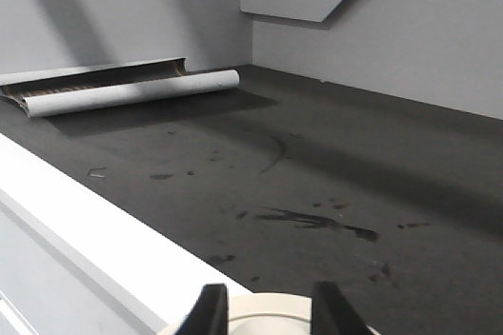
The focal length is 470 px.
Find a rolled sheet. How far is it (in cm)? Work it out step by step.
Pixel: (124, 88)
Opposite edges: (2, 97), (239, 74)
Apparent size = √((239 - 2)² + (97 - 74)²) = 238 px
Real size ≈ 44.1 cm
Depth = focal length · real size / apparent size = 470 · 44.1 / 238 = 87.1 cm
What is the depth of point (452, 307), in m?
0.379
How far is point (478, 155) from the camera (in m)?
0.706
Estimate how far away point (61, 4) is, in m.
0.891
